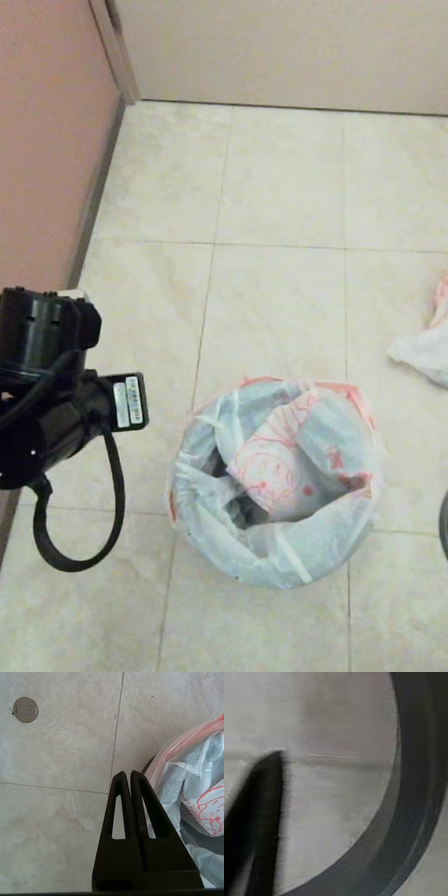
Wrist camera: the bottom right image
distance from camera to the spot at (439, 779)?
approximately 13.4 centimeters

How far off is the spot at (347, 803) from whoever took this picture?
approximately 15.0 centimeters

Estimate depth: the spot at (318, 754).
approximately 13.8 centimeters

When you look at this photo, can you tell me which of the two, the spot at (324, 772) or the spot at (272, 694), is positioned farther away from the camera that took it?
the spot at (324, 772)

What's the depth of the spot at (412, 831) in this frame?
approximately 14.5 centimeters

